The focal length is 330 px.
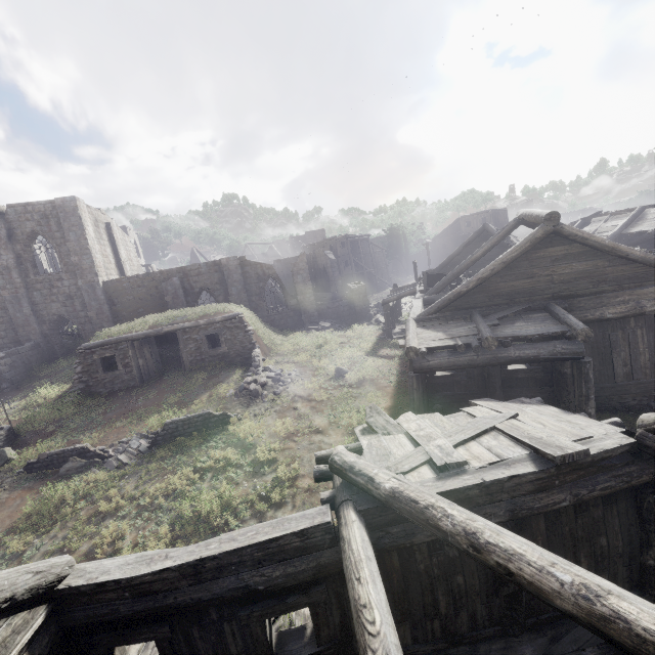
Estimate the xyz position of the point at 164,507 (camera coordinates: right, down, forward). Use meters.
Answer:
(-5.06, 5.57, 10.15)

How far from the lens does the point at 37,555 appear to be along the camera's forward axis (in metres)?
9.23

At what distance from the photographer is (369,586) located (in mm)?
3506

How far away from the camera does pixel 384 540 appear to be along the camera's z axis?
471 centimetres

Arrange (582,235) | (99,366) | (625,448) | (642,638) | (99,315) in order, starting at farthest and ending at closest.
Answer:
1. (99,315)
2. (99,366)
3. (582,235)
4. (625,448)
5. (642,638)

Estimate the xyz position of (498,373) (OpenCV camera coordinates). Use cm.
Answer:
(590, 157, 1127)

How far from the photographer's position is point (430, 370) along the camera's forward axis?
10047 millimetres

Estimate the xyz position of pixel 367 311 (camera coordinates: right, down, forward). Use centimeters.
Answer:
(357, -140, 2891)

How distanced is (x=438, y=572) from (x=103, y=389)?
1842cm

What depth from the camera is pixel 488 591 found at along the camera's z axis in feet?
17.5

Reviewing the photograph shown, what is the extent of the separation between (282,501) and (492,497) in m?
6.77

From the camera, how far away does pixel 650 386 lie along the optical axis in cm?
1029

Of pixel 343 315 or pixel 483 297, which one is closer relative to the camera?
pixel 483 297

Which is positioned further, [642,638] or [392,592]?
[392,592]

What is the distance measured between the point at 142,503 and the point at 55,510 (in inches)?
120

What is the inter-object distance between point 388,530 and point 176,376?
53.3ft

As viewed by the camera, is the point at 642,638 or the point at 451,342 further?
the point at 451,342

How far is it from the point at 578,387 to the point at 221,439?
1202 cm

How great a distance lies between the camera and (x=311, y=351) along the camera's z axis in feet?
66.1

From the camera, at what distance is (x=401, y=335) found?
873 inches

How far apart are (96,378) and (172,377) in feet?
12.4

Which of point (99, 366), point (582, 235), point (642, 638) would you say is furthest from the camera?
point (99, 366)

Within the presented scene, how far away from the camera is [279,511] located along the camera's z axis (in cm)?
956
